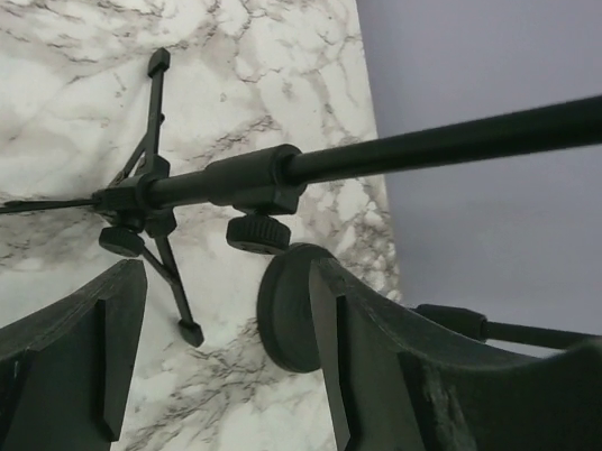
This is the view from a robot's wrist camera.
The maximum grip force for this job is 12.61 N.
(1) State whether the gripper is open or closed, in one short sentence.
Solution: The gripper is open.
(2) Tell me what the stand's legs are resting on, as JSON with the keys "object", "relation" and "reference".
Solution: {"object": "stand legs", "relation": "on", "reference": "marble-patterned surface"}
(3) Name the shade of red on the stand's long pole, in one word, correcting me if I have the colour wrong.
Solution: Black
(4) What's the distance to the empty tripod stand at (254, 178) from the camera position? Give it in centimeters. Digits only.
Solution: 14.6
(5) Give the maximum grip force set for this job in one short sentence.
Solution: The maximum grip force is 12.61 N.
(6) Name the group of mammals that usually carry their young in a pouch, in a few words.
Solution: Marsupials
(7) what's the forward distance to the black disc at (286, 309) from the fingertips along the approach axis
Give it in centimeters. Digits only.
Solution: 8.7
